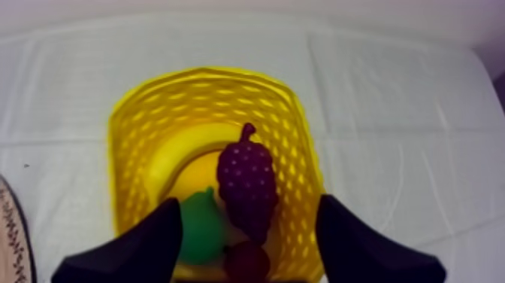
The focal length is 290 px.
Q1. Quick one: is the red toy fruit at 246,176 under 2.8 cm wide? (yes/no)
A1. No

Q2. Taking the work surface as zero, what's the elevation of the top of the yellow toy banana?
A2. ~4.1 cm

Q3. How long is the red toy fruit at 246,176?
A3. ~10.8 cm

